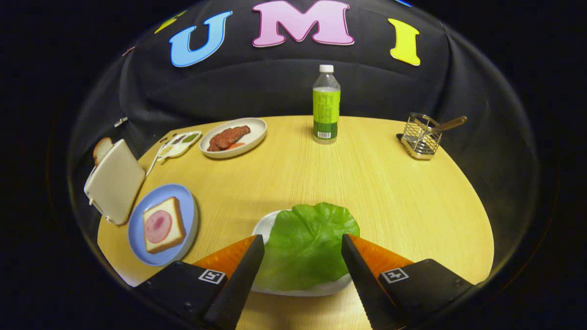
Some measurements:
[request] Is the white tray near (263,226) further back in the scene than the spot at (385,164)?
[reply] No
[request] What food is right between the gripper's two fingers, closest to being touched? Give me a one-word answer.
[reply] Lettuce
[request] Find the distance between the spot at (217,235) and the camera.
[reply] Close to 20.3 cm.
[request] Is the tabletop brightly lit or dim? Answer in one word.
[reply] Bright
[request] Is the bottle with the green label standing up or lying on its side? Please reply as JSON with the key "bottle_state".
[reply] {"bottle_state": "upright"}
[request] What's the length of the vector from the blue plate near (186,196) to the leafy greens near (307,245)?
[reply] Looks like 23.7 cm.
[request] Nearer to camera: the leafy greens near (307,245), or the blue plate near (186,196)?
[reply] the leafy greens
